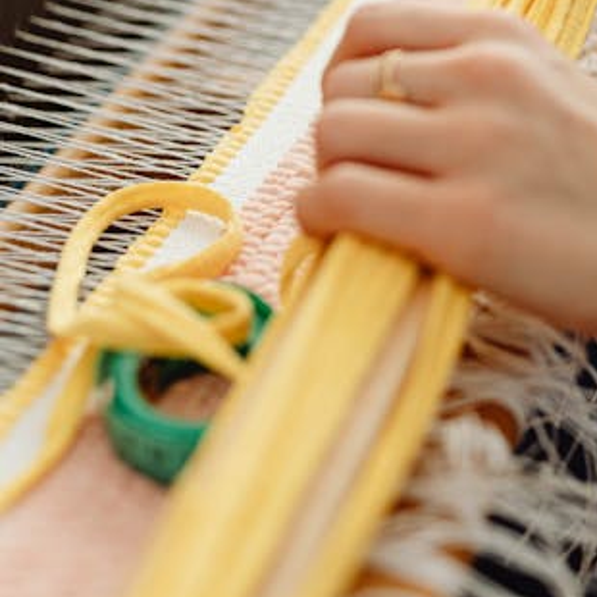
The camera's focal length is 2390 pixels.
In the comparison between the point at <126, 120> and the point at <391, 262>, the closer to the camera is the point at <391, 262>.
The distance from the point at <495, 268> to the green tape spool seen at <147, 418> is 96 mm.
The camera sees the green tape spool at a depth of 591 mm.
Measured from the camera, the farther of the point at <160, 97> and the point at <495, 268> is the point at <160, 97>.
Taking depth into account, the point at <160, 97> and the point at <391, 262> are 225 mm apart.
